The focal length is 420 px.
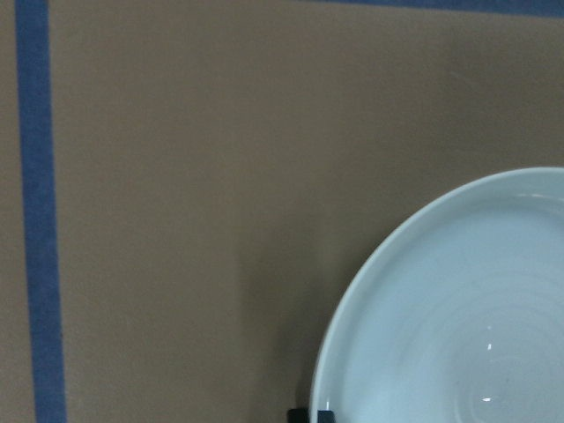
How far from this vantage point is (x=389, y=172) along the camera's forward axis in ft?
0.528

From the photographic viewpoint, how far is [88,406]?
0.486 feet

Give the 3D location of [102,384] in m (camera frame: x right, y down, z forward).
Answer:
(-0.064, 0.059, 0.148)

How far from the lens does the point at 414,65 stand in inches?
6.30

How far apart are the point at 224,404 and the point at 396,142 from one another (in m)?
0.119

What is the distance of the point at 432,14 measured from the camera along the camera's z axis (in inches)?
6.31

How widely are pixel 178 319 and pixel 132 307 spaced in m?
0.017

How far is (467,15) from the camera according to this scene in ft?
0.533

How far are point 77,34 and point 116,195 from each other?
0.055 meters

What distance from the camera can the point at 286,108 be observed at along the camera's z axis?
153 millimetres

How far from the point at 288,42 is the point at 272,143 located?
3.7cm

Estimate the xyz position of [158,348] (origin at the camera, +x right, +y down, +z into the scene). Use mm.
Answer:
(-45, 47, 151)

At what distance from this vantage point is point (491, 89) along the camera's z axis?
0.542 ft

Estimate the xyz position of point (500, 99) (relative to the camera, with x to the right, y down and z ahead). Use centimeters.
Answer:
(8.7, -4.8, 16.6)

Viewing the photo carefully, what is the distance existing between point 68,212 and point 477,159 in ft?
0.509

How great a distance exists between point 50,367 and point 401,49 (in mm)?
173

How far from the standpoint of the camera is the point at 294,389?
6.32 inches

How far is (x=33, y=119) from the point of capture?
0.459 feet
